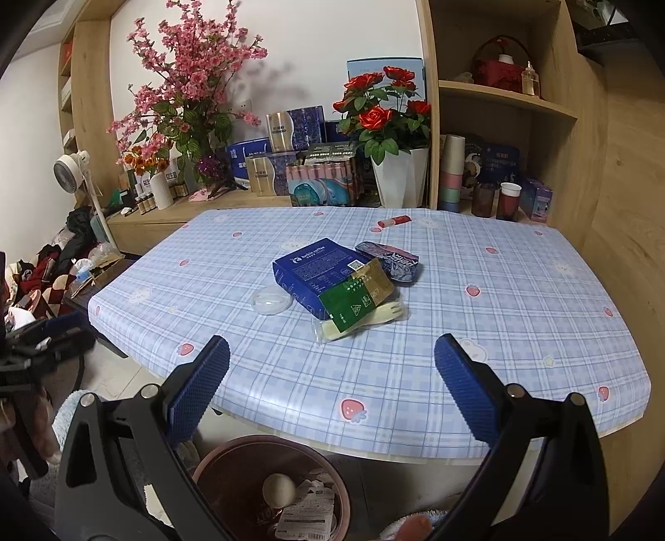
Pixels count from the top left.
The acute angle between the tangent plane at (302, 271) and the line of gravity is 86°.
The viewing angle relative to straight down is 55°.
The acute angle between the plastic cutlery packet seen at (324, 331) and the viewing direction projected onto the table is 85°.
